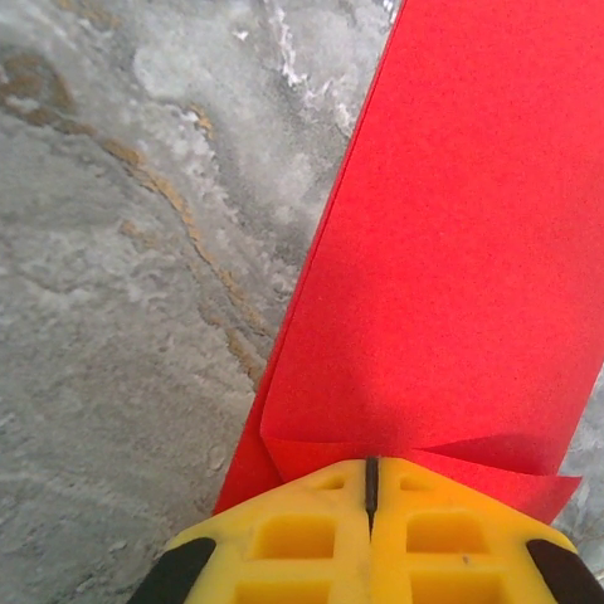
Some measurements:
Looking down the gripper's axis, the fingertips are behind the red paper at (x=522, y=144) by 28mm.
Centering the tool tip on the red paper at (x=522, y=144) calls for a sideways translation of 29mm right.
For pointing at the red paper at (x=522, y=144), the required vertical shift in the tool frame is up.
